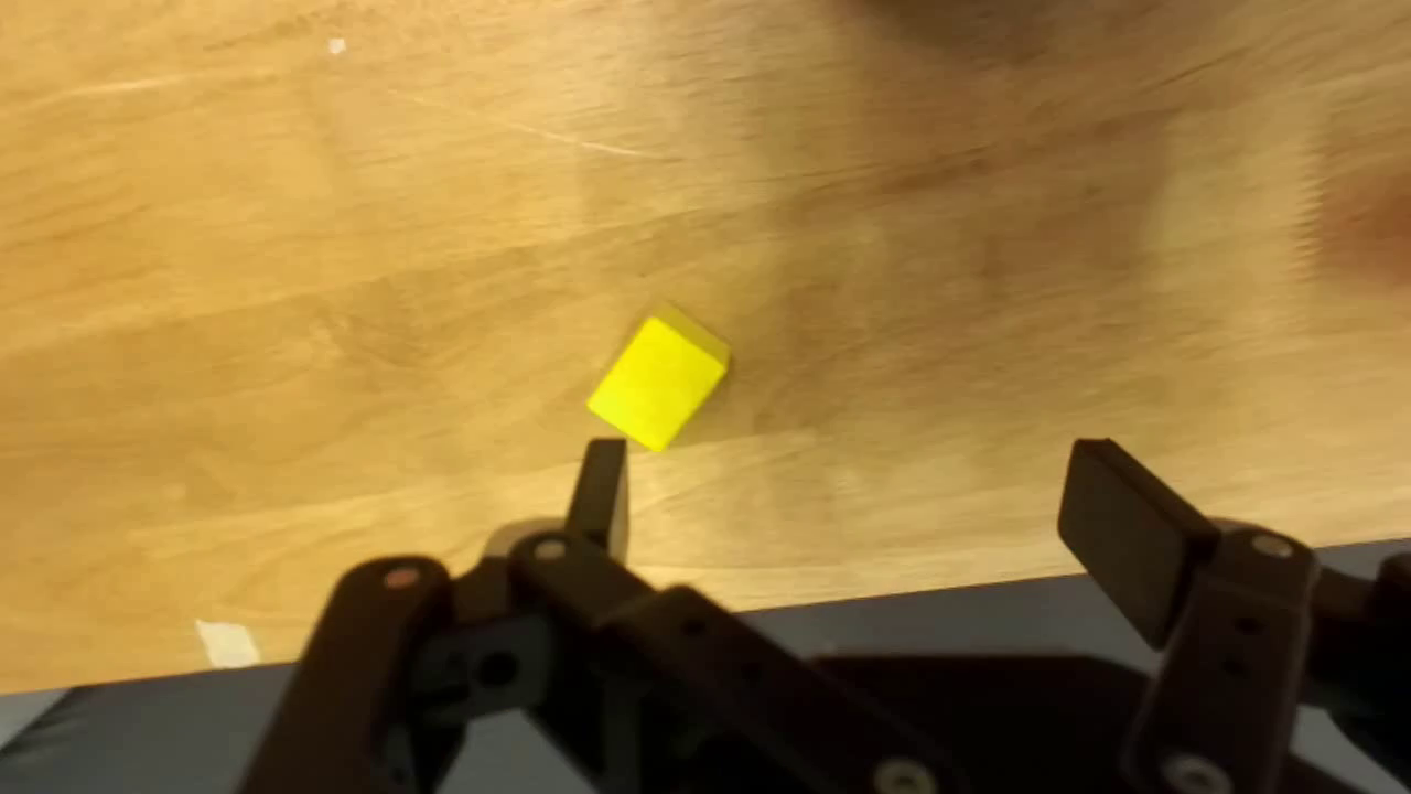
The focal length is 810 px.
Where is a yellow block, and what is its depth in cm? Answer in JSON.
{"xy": [658, 383], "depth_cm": 24.1}
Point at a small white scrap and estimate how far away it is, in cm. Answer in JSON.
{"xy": [228, 645], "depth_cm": 33.7}
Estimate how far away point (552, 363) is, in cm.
26.6
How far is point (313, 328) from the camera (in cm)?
27.1
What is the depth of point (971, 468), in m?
0.264
